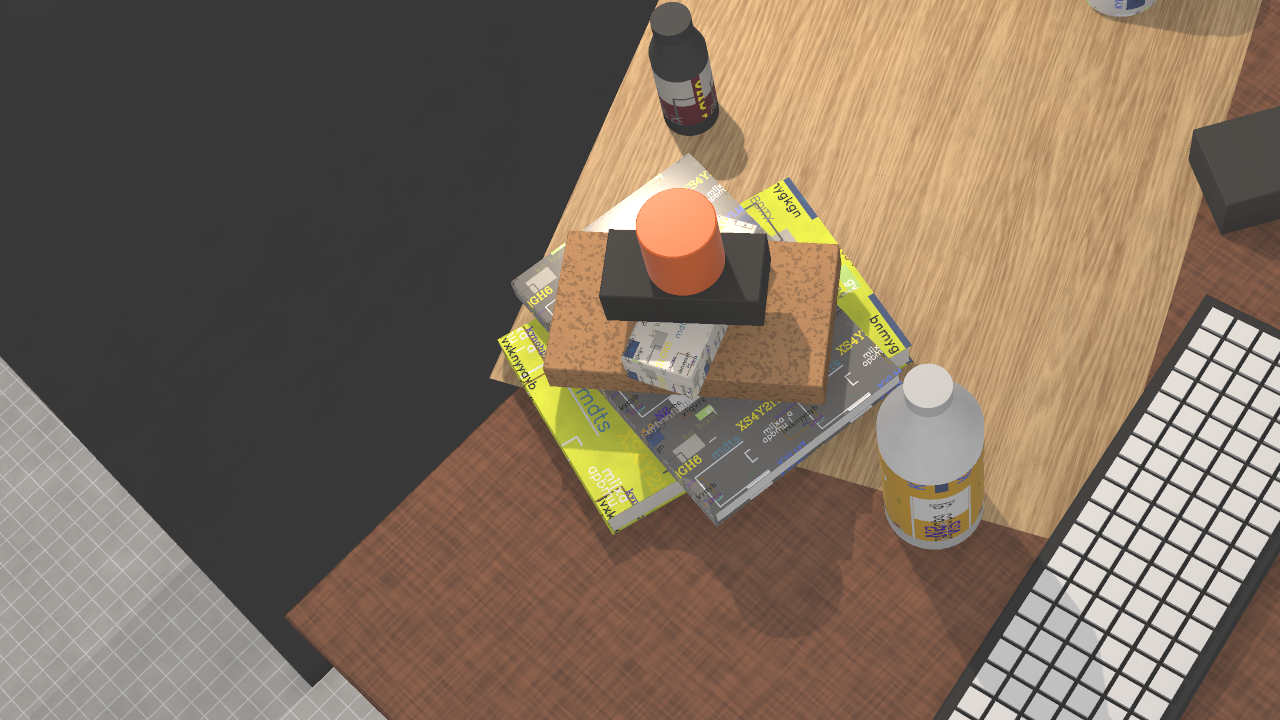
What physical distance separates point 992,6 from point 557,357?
460 mm

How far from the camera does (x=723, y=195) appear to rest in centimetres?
146.0

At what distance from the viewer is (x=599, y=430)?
55.52 inches

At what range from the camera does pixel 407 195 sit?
1779 millimetres

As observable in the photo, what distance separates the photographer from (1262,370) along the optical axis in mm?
1367

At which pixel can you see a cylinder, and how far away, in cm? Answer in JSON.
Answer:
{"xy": [680, 241], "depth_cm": 127.6}

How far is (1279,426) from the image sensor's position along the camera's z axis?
1347 millimetres

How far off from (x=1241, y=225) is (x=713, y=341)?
0.40 meters

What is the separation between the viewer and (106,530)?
2.34 metres

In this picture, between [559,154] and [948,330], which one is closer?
[948,330]

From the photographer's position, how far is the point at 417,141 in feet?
5.71

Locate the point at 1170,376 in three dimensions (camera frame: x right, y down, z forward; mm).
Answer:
(363, 11, 1375)

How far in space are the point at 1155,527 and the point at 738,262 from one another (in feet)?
1.07

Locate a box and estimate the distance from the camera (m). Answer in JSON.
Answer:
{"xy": [704, 307], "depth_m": 1.322}

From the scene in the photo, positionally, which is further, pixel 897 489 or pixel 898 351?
pixel 898 351

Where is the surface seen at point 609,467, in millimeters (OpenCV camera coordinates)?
(-21, 75, 1396)

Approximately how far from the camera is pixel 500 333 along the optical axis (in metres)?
2.05

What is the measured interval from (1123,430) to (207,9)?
0.71 meters

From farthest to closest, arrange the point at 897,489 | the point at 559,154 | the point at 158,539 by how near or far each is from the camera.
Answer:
the point at 158,539 > the point at 559,154 > the point at 897,489
